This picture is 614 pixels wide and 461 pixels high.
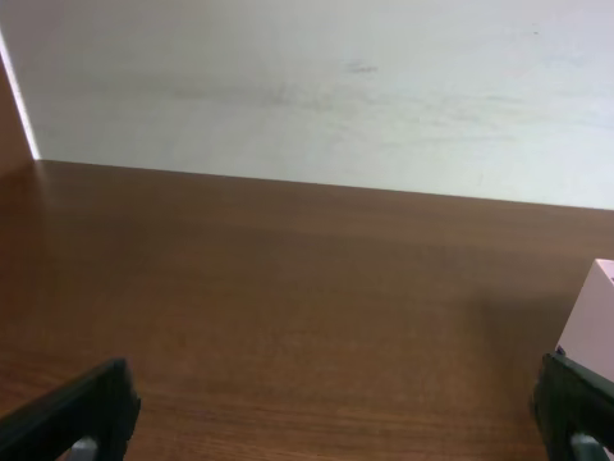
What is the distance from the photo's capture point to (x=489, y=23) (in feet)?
1.622

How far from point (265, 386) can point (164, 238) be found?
246mm

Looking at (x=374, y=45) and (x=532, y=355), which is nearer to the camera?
(x=532, y=355)

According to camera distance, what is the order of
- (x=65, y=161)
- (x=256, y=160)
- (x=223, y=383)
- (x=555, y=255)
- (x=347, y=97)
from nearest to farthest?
(x=223, y=383) → (x=555, y=255) → (x=347, y=97) → (x=256, y=160) → (x=65, y=161)

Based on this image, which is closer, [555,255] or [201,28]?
[555,255]

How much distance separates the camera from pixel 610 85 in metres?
0.498

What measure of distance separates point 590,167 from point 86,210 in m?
0.680

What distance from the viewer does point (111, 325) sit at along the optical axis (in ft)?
1.186

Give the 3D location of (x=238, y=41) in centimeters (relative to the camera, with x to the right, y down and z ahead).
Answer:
(-9.1, -25.3, 56.4)

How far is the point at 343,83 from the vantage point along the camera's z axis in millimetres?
563

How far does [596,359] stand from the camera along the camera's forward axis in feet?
0.901

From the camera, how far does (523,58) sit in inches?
19.87

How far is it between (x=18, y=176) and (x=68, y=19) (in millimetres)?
235

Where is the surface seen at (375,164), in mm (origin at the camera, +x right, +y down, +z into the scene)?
(102, -97, 609)

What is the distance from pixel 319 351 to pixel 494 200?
0.397 meters

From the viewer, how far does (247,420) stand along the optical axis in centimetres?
28.2

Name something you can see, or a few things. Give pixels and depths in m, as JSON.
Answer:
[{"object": "plain off-white wall", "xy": [376, 90], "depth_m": 0.558}]

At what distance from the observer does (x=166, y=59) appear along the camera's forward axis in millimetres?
594
